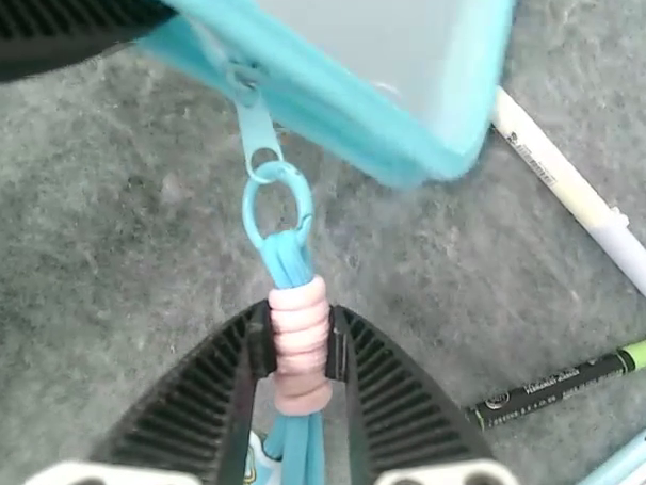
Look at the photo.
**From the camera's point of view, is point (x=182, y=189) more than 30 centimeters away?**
no

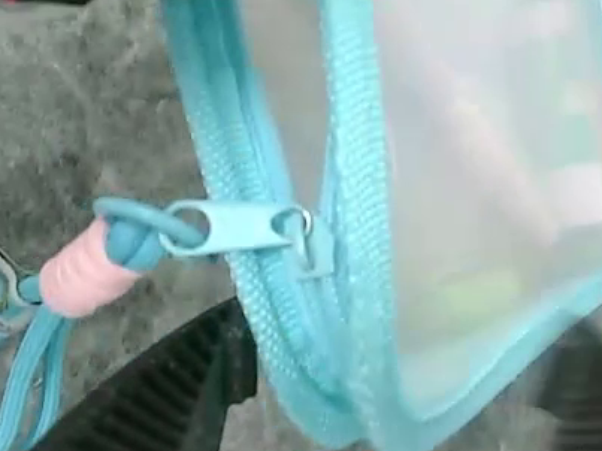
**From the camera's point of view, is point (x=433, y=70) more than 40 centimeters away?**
no

